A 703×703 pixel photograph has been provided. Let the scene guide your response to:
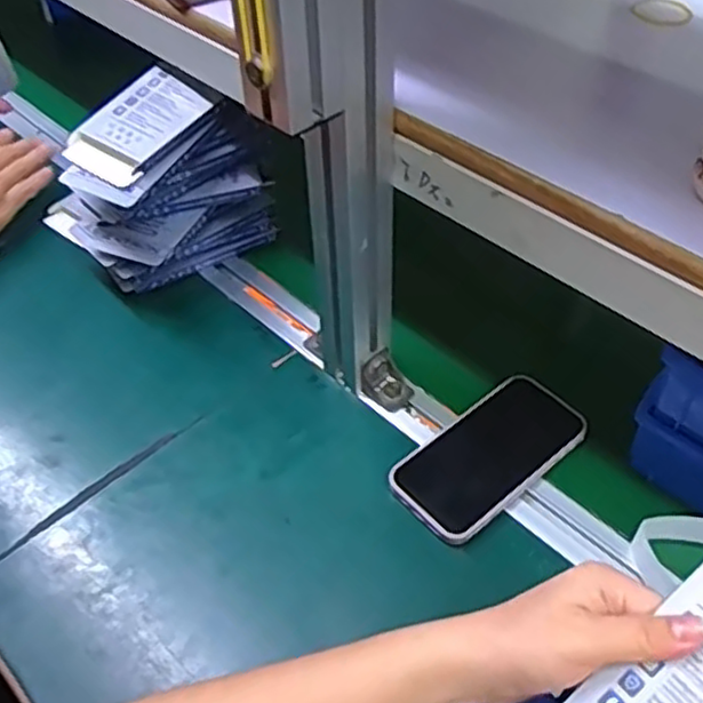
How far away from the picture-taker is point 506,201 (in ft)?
1.42

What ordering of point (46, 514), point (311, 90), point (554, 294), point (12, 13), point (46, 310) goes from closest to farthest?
point (311, 90) → point (46, 514) → point (46, 310) → point (554, 294) → point (12, 13)

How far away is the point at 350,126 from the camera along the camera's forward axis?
443mm

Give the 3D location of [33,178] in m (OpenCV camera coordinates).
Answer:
(-0.307, -0.168, 0.754)

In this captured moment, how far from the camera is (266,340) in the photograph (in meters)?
0.65

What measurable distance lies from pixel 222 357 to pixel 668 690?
41.8 centimetres

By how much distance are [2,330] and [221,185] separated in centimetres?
23.1

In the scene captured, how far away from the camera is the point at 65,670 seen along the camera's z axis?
0.47 metres

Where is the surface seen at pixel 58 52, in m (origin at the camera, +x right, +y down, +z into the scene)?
(-0.427, -0.440, 1.134)

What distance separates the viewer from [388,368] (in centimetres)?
60.9

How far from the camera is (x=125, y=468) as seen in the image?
0.57 metres

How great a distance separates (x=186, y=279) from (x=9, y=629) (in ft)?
1.09

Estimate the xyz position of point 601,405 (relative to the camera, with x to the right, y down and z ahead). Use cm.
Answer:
(30.0, 6.4, 89.7)

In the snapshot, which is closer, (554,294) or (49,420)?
(49,420)

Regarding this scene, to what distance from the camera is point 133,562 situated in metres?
0.52

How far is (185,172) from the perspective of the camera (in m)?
0.64

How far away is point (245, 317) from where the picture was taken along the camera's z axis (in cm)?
67.4

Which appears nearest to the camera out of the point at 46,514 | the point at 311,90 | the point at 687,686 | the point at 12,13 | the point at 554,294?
the point at 687,686

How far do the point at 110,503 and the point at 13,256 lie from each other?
32.6 cm

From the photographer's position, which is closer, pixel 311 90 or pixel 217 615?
pixel 311 90

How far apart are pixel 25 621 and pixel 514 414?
35.9 cm

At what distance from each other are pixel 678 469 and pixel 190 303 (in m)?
0.43

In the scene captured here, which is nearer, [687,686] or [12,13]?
[687,686]
